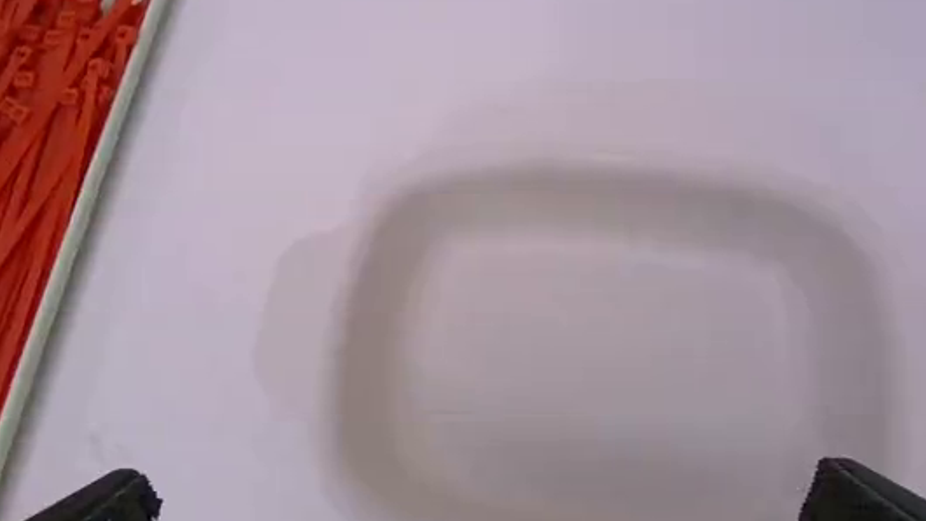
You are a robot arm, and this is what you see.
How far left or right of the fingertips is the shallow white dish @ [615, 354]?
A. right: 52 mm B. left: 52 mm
A
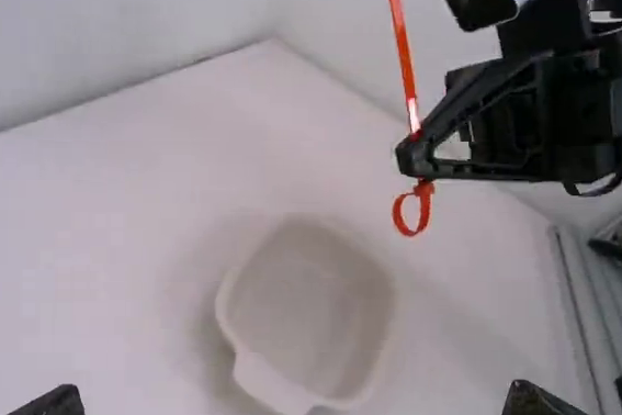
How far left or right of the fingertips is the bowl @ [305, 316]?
Right: 11 mm
